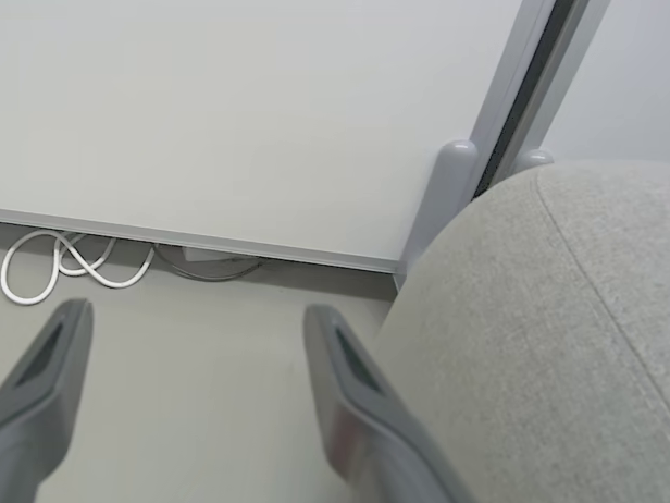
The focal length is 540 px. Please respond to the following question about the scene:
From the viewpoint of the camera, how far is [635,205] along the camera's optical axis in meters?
0.287

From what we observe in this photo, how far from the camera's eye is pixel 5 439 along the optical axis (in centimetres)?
6.3

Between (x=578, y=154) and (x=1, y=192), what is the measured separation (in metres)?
0.658

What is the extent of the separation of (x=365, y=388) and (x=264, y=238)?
589 millimetres

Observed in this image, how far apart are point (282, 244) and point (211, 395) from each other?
0.697 ft

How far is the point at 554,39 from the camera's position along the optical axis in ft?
1.862

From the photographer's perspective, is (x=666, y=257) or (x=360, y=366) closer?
(x=360, y=366)

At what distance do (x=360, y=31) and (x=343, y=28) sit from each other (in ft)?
0.054

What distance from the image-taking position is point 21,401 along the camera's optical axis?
6.9 centimetres

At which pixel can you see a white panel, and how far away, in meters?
(121, 65), 0.533 meters

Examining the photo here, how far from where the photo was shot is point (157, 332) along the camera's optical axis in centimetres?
60.8

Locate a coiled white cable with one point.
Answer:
(65, 266)

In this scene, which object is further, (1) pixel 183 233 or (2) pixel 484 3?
(1) pixel 183 233

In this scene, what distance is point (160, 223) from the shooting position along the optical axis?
2.110 ft

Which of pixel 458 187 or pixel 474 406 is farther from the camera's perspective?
pixel 458 187

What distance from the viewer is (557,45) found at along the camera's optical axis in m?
0.569

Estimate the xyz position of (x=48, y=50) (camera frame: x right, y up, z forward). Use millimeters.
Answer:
(-293, 212, 515)

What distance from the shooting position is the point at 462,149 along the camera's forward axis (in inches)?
24.14

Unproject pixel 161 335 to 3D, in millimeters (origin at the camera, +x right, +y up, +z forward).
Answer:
(-204, -100, 606)
